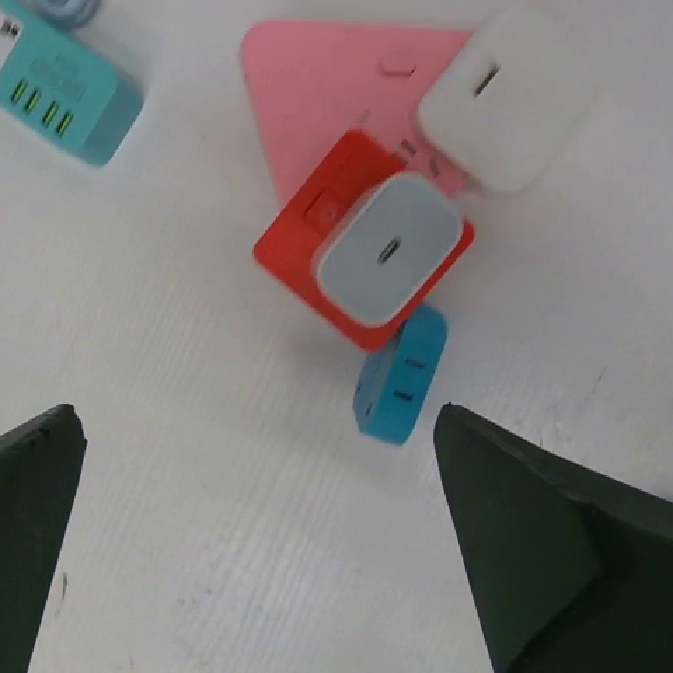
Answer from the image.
Query: To slide the white adapter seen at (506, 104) away from the centre of the photo, which side of it should I push, right or left?
Result: Left
Query: Which side edge of the image is the pink power strip not nearer to than the white adapter, right or left?
Result: Right
